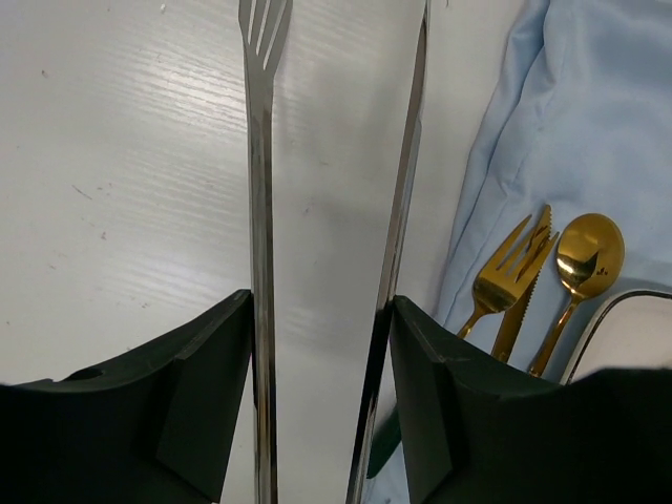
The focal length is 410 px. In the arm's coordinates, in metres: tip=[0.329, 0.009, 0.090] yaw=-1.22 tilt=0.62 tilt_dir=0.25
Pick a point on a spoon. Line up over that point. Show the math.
Spoon: at (591, 247)
Going straight down, the gripper lands at: (315, 248)
Offset right in the picture ≈ 0.154 m
Offset up in the picture ≈ 0.000 m
Picture right, in the arm's axes = (cos(yaw), sin(yaw)) = (cos(-1.22), sin(-1.22)) = (0.344, -0.939)
Picture up, in the arm's axes = (-sin(yaw), cos(yaw)) = (0.939, 0.344)
Move = offset right · picture right + offset up · picture up = 0.154 · (0.344, -0.939) + 0.000 · (0.939, 0.344) = (0.053, -0.145) m
New position = tip + move = (0.329, 0.009) + (0.053, -0.145) = (0.382, -0.136) m
Distance to move = √(0.053² + (-0.145)²) = 0.154 m
Already lined up (within 0.02 m)? 0.154 ≥ 0.02, so no
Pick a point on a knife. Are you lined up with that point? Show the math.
Knife: at (515, 315)
Going straight down, the gripper lands at: (315, 248)
Offset right in the picture ≈ 0.116 m
Offset up in the picture ≈ -0.040 m
Picture right, in the arm's axes = (cos(yaw), sin(yaw)) = (cos(-1.22), sin(-1.22)) = (0.344, -0.939)
Picture up, in the arm's axes = (-sin(yaw), cos(yaw)) = (0.939, 0.344)
Move = offset right · picture right + offset up · picture up = 0.116 · (0.344, -0.939) + (-0.040) · (0.939, 0.344) = (0.002, -0.123) m
New position = tip + move = (0.329, 0.009) + (0.002, -0.123) = (0.331, -0.114) m
Distance to move = √(0.002² + (-0.123)²) = 0.123 m
Lined up (within 0.02 m)? 0.123 ≥ 0.02, so no
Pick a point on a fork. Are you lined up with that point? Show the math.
Fork: at (509, 272)
Going straight down, the gripper lands at: (315, 248)
Offset right in the picture ≈ 0.105 m
Offset up in the picture ≈ -0.012 m
Picture right, in the arm's axes = (cos(yaw), sin(yaw)) = (cos(-1.22), sin(-1.22)) = (0.344, -0.939)
Picture up, in the arm's axes = (-sin(yaw), cos(yaw)) = (0.939, 0.344)
Move = offset right · picture right + offset up · picture up = 0.105 · (0.344, -0.939) + (-0.012) · (0.939, 0.344) = (0.025, -0.103) m
New position = tip + move = (0.329, 0.009) + (0.025, -0.103) = (0.354, -0.094) m
Distance to move = √(0.025² + (-0.103)²) = 0.106 m
Lined up (within 0.02 m)? 0.106 ≥ 0.02, so no
